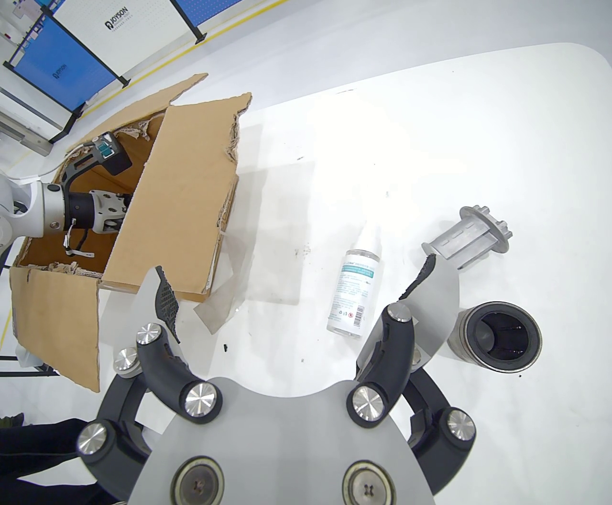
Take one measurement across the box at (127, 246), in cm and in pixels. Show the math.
True span ~ 35.0 cm
Edge pixels: (59, 372), (205, 102)
Span in the image = sqrt((205 - 59)**2 + (372 - 102)**2) = 307 px
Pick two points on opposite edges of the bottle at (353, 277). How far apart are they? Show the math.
True span ~ 3.9 cm
Edge pixels: (339, 274), (374, 283)
Span in the image = sqrt((374 - 339)**2 + (283 - 274)**2) = 36 px
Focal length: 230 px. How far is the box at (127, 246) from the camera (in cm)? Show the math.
Depth = focal length * true span / span in the image = 230 * 35.0 / 307 = 26.2 cm
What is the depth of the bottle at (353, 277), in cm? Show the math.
Depth = focal length * true span / span in the image = 230 * 3.9 / 36 = 24.9 cm
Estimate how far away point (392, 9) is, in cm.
139.5
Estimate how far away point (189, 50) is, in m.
2.46
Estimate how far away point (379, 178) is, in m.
0.32
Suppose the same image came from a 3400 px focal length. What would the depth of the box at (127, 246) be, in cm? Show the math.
Depth = focal length * true span / span in the image = 3400 * 35.0 / 307 = 387.6 cm
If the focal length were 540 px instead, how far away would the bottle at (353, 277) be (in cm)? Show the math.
Depth = focal length * true span / span in the image = 540 * 3.9 / 36 = 58.5 cm
